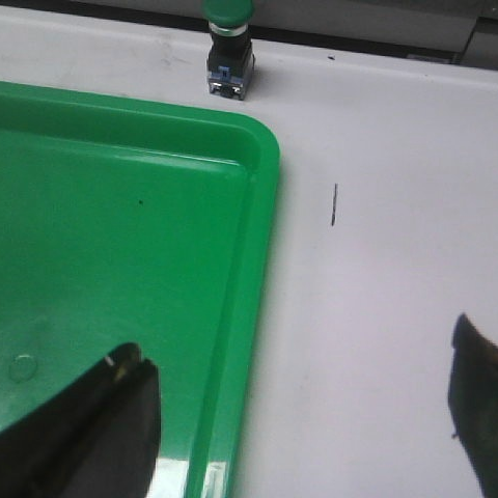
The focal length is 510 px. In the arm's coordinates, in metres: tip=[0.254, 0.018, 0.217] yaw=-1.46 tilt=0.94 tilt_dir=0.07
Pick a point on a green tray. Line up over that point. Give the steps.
Green tray: at (117, 215)
Where the gripper would land: (285, 491)
Offset right in the image ~ -0.116 m
Offset up in the image ~ 0.173 m
Image right, in the arm's axes = (cos(yaw), sin(yaw)) = (cos(-1.46), sin(-1.46)) = (0.111, -0.994)
Image up, in the arm's axes = (-sin(yaw), cos(yaw)) = (0.994, 0.111)
Move = offset right * image right + offset up * image up = -0.116 * (0.111, -0.994) + 0.173 * (0.994, 0.111) = (0.159, 0.135) m
Target = tip + move = (0.254, 0.018) + (0.159, 0.135) = (0.413, 0.153) m
Length of the move = sqrt(0.159**2 + 0.135**2) = 0.209 m
Lined up to begin with (within 0.02 m)? 0.209 >= 0.02, so no
